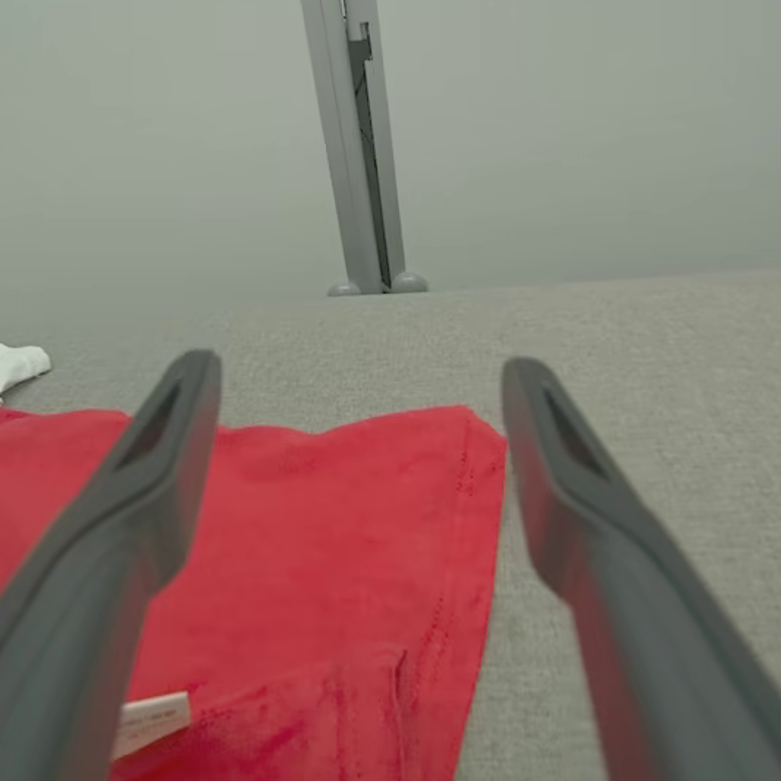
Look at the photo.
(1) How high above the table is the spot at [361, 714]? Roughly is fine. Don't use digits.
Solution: three centimetres
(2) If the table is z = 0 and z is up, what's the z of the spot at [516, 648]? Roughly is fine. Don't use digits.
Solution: zero centimetres
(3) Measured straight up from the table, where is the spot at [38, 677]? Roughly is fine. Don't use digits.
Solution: fourteen centimetres
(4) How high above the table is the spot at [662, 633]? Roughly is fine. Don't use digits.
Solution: fourteen centimetres
